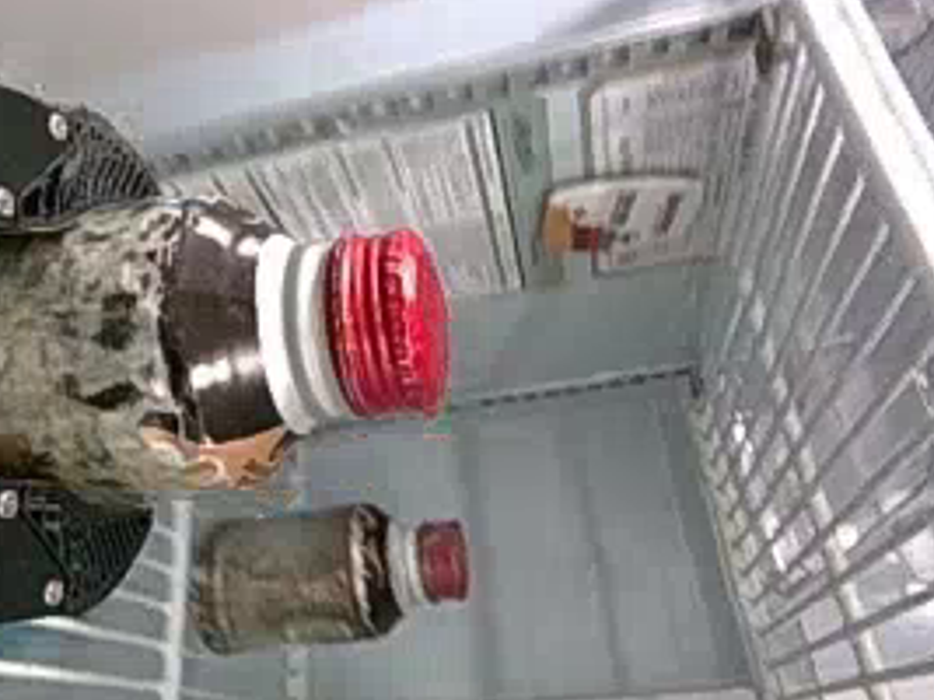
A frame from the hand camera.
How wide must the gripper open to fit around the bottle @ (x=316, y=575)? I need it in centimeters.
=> 5.8
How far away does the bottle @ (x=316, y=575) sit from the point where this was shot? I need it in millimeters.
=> 341
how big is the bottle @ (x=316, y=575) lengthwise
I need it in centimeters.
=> 12.8
